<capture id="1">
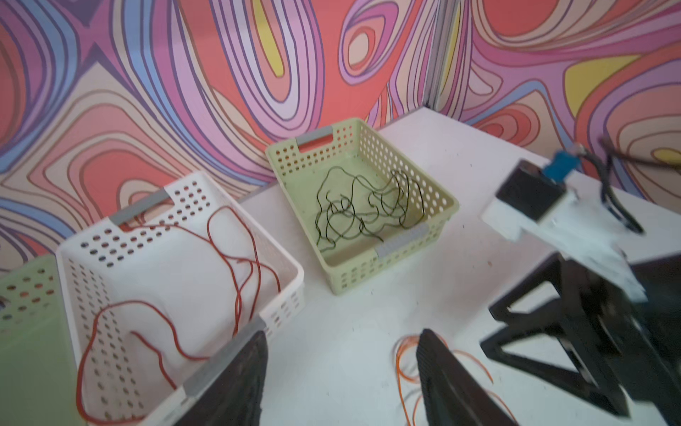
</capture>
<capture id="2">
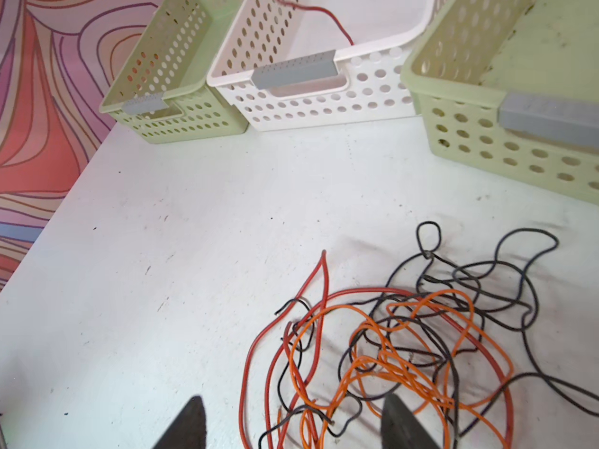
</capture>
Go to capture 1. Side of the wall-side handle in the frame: left.
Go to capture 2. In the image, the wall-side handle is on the right.
